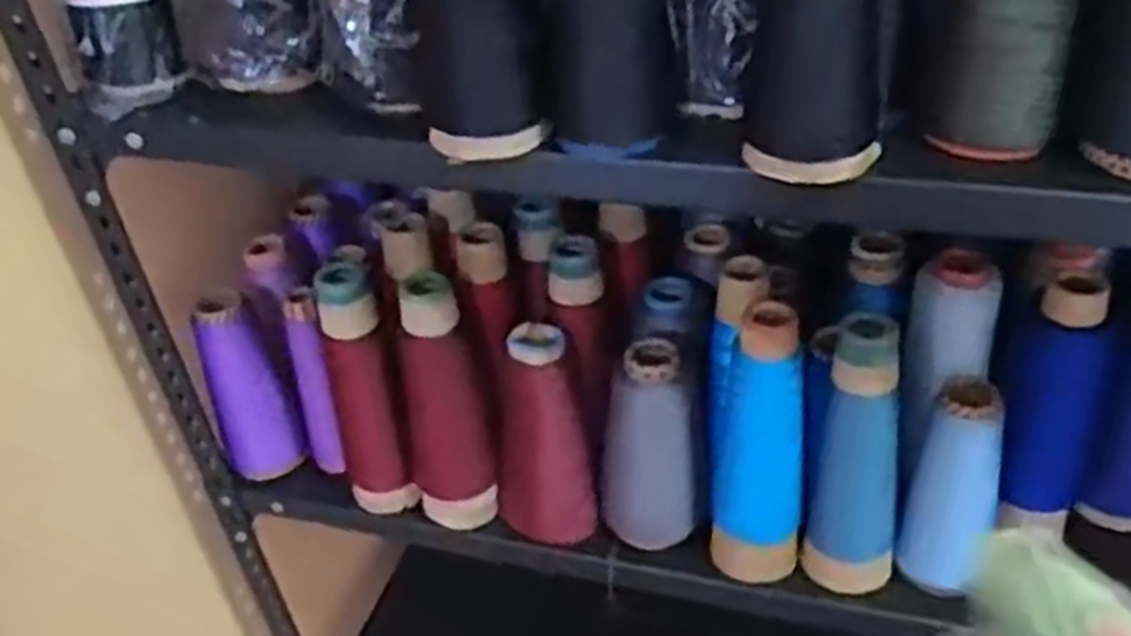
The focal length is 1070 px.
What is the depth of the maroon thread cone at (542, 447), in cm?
83.1
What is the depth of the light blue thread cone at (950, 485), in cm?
75.4
